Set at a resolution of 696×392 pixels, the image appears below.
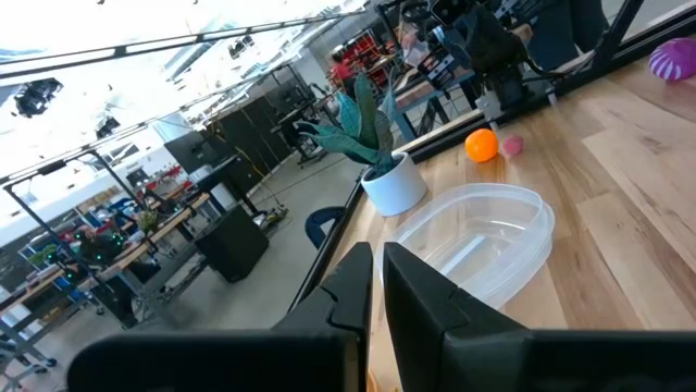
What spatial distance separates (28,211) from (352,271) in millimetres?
4519

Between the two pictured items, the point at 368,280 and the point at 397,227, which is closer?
the point at 368,280

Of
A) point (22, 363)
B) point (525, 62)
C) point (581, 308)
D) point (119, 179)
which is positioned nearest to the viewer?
point (581, 308)

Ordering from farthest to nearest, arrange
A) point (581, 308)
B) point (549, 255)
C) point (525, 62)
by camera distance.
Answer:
1. point (525, 62)
2. point (549, 255)
3. point (581, 308)

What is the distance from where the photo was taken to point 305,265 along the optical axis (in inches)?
118.28

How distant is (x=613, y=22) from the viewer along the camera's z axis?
556mm

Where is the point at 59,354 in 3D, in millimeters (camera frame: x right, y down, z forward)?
(-2806, 1490, 3355)

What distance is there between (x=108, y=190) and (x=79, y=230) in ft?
2.130

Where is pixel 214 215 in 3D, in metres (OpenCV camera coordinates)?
(-1.513, 0.174, 3.913)

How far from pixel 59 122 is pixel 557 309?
501.7 centimetres

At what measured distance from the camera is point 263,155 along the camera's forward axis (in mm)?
4904

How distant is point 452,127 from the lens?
0.770 m

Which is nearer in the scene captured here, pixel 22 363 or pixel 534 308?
pixel 534 308

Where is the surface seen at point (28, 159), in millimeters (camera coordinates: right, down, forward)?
(-3355, -415, 3631)

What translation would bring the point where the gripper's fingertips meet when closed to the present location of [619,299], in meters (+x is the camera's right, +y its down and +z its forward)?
(0.182, 0.053, 0.140)

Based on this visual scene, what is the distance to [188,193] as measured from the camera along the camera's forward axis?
3841 mm

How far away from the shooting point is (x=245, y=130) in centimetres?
479.9

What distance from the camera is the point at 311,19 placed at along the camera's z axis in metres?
5.098

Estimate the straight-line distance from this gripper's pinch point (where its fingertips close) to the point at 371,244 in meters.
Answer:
0.444

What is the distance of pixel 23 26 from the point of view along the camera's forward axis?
3.106m

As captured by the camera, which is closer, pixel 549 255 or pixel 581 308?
pixel 581 308

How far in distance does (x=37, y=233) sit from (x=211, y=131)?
2.090 m

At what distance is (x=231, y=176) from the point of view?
14.230 ft

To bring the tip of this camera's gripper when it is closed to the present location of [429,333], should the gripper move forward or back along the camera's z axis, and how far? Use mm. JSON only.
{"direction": "back", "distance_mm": 45}

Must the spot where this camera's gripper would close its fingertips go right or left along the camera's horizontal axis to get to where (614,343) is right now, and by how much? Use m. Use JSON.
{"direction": "right", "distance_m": 0.017}

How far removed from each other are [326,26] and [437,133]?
493.2cm

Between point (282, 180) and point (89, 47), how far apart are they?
2583 millimetres
